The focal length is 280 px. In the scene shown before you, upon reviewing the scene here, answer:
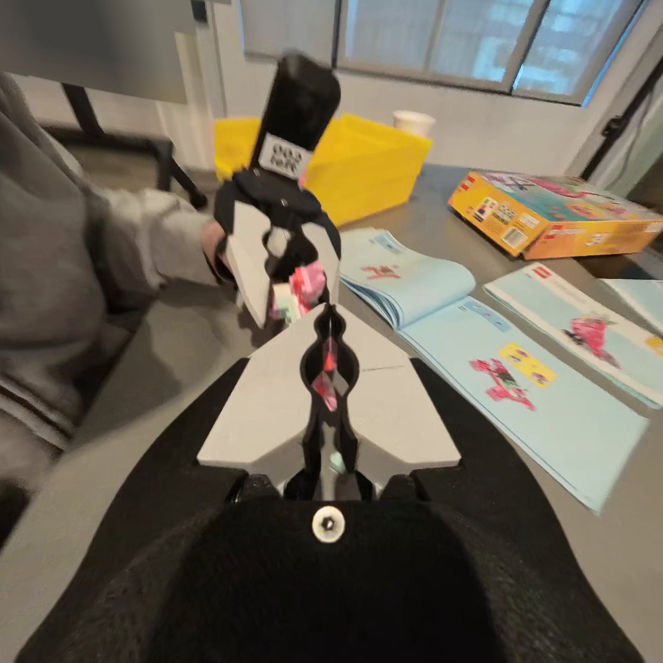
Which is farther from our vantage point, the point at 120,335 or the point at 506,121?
the point at 506,121

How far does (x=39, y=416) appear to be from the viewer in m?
0.169

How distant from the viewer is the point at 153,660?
0.037 metres

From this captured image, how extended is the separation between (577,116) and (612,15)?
622mm

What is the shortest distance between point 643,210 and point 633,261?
0.269 ft

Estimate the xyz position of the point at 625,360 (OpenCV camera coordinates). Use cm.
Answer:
(31.1, 3.0, 29.4)

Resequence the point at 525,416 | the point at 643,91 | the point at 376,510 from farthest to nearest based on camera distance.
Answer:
the point at 643,91 → the point at 525,416 → the point at 376,510

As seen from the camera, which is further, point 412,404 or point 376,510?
point 412,404

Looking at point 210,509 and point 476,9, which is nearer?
point 210,509

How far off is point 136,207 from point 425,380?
32.5cm

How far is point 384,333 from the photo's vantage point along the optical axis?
0.287m

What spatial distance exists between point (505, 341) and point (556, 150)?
359.9 centimetres

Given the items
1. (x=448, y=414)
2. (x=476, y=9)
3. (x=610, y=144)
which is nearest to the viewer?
(x=448, y=414)

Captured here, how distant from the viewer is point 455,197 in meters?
0.515

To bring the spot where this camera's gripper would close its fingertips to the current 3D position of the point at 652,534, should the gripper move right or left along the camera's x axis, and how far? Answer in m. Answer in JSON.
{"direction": "right", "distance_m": 0.214}

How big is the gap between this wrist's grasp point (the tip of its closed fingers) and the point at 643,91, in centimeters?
99.3

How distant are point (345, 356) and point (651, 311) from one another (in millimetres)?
487

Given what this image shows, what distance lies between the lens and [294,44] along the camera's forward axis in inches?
84.37

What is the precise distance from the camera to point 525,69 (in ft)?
7.681

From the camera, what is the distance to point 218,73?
85.38 inches

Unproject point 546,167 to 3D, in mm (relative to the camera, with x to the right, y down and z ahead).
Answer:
(2169, -1651, 2803)

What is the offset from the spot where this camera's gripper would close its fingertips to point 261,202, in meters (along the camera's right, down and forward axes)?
(-0.053, -0.085, 0.059)

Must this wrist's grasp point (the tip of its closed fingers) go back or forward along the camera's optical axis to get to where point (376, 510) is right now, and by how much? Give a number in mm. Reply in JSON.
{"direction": "back", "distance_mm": 101}

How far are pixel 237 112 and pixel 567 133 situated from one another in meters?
3.027

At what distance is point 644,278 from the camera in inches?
16.87

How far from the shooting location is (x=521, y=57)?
2282 mm

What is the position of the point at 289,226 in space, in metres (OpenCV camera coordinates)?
(-0.035, -0.088, 0.233)
